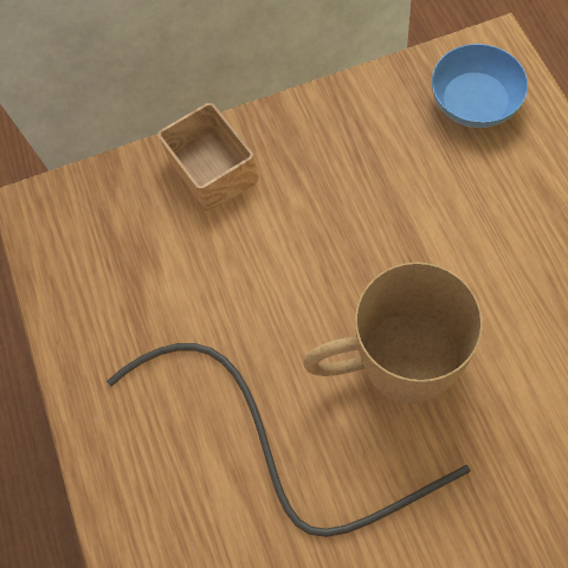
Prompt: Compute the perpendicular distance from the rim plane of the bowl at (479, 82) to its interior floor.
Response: 2.4 centimeters

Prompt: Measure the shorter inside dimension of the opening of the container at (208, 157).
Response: 5.0 centimeters

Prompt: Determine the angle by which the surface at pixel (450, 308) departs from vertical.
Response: 5 degrees

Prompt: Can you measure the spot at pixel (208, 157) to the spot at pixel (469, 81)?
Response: 24.8 centimeters

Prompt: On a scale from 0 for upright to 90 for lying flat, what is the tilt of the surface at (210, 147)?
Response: 90 degrees

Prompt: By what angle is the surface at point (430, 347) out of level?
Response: 0 degrees

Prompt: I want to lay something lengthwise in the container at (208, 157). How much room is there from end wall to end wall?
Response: 6.5 centimeters

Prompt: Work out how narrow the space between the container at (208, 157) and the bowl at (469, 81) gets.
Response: 16.8 centimeters

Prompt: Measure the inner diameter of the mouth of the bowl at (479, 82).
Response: 8.3 centimeters

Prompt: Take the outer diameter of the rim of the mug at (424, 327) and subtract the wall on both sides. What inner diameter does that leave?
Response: 8.4 centimeters

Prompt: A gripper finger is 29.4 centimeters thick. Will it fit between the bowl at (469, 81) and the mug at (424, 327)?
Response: Nope

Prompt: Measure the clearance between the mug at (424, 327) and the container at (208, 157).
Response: 16.5 centimeters

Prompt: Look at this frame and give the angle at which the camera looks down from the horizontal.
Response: 66 degrees

